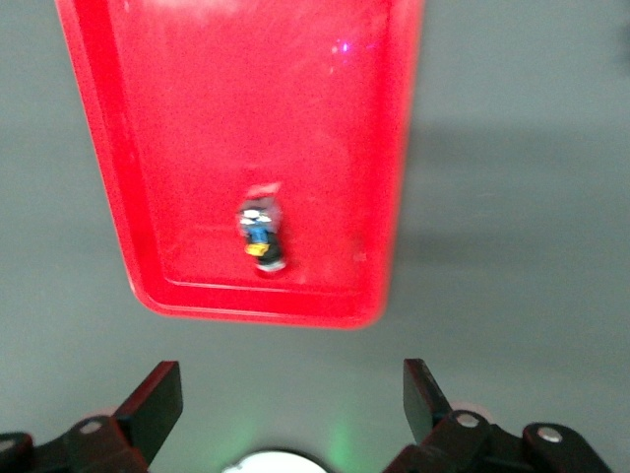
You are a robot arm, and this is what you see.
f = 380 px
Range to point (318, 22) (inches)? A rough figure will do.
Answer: about 12 in
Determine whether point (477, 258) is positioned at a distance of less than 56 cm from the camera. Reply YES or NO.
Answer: YES
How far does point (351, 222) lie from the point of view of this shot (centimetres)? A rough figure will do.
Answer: about 38 cm
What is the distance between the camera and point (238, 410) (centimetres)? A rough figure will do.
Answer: about 52 cm
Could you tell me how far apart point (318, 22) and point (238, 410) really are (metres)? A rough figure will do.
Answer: about 0.48 m
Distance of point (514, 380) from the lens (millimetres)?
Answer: about 456 mm
